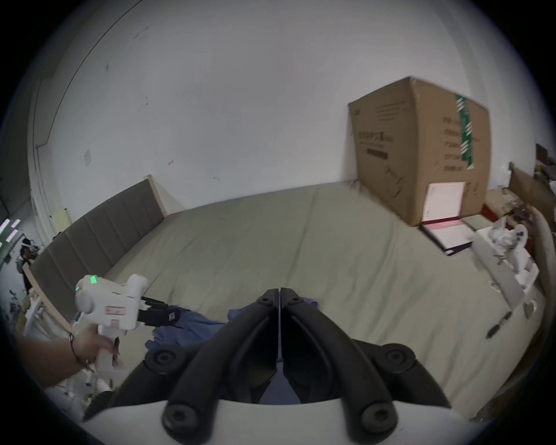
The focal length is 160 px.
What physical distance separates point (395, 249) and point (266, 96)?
986 mm

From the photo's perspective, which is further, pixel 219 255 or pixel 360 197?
pixel 360 197

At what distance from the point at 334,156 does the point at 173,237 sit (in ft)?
3.39

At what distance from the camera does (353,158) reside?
0.92 metres

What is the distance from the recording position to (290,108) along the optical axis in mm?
807

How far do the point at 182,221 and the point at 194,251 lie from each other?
474mm

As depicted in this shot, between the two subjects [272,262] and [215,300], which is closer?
[215,300]

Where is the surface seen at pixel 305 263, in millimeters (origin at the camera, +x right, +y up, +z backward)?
(73, -109, -430)

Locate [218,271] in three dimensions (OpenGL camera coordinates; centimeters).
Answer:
(-18.1, -14.8, -46.5)

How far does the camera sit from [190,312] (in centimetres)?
32.9

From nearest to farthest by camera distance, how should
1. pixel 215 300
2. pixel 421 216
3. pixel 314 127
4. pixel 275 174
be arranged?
pixel 215 300, pixel 421 216, pixel 314 127, pixel 275 174

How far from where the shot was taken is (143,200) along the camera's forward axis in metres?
0.96

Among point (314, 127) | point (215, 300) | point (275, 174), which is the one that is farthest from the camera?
point (275, 174)

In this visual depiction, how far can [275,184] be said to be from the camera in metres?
1.04

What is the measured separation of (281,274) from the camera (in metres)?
0.41

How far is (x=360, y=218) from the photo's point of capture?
1.862 ft

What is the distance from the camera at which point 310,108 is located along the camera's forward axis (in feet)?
2.62

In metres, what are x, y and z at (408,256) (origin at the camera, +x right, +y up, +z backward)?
(0.352, -0.092, -0.348)

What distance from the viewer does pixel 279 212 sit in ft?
2.43

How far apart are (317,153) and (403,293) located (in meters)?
0.88

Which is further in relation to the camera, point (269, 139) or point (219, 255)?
point (269, 139)

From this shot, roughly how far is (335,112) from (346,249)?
824mm

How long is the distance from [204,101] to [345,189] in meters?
1.03
